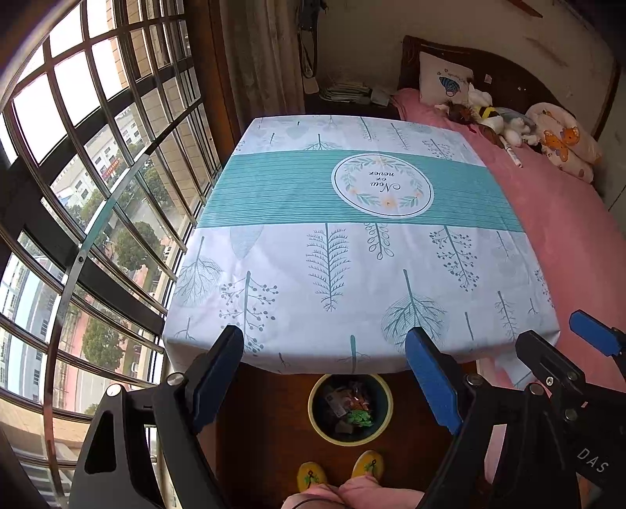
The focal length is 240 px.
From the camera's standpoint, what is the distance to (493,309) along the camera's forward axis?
0.29 m

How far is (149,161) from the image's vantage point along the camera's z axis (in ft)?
1.64

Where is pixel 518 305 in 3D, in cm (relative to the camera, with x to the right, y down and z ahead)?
(32.2, 6.1, 29.6)

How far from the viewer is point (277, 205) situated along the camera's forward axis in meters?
0.41

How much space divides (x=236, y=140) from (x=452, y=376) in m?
1.11

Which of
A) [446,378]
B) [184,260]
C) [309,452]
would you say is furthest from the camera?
[309,452]

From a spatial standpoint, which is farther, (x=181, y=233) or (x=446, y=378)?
(x=181, y=233)

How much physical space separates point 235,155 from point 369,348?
509mm

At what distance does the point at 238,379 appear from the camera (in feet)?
2.69

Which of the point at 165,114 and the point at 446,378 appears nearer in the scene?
the point at 446,378

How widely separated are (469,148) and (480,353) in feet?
1.91

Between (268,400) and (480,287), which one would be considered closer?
(480,287)

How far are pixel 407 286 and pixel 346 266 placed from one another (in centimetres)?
9.1

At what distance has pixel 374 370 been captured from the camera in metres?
0.30

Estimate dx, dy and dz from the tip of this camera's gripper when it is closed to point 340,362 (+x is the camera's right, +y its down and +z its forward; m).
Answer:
(0.023, 0.082, 0.150)

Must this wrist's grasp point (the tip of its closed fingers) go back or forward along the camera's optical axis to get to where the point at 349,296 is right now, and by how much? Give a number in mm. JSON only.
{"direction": "forward", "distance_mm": 184}

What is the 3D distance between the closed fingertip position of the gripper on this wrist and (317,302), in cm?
17.9

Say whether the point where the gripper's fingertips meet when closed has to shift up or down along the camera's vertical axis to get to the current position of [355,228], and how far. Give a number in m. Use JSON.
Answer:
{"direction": "up", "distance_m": 0.097}

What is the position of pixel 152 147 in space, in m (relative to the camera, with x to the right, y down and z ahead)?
(-0.473, -0.337, 0.484)

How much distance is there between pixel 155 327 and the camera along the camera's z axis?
57.5cm

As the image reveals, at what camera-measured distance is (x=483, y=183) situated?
0.46 m

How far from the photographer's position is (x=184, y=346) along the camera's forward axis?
0.28 metres

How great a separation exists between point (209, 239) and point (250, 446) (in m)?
0.77

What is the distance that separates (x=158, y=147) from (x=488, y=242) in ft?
2.80

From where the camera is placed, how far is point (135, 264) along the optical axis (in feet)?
1.67

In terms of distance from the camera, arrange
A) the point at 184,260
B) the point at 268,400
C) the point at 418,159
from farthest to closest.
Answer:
the point at 268,400, the point at 418,159, the point at 184,260

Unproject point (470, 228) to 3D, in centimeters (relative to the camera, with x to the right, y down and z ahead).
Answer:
(27.1, -7.3, 37.9)
